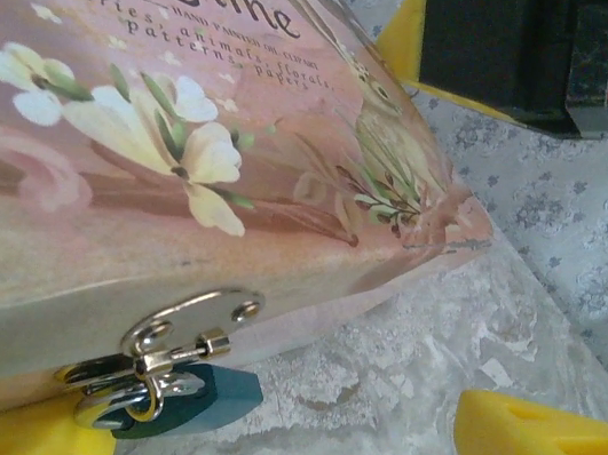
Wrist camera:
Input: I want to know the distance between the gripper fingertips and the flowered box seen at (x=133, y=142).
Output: 63 millimetres
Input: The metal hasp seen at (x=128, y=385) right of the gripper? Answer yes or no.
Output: No
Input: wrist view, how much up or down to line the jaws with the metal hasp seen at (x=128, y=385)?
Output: 20 millimetres up
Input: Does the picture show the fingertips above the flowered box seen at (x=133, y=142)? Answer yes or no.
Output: No
